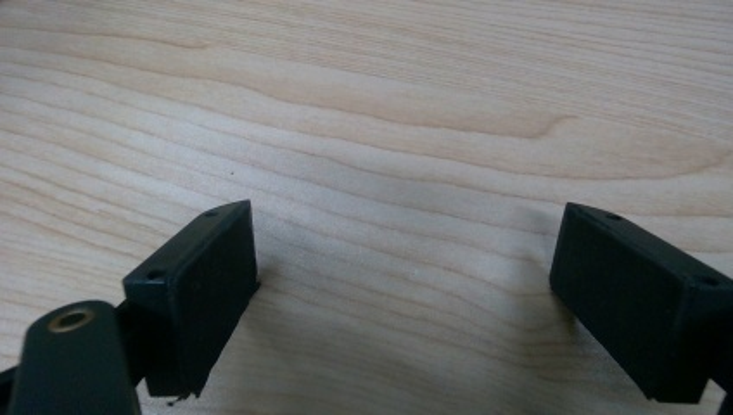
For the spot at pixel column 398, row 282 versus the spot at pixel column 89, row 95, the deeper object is the spot at pixel column 89, row 95.
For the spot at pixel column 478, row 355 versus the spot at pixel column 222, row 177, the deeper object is the spot at pixel column 222, row 177.
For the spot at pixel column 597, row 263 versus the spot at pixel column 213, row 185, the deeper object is the spot at pixel column 213, row 185.
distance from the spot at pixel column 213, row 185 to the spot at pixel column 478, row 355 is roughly 9cm
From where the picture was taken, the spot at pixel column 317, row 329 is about 10cm away.
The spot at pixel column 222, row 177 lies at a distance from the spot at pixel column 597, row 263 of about 10cm.
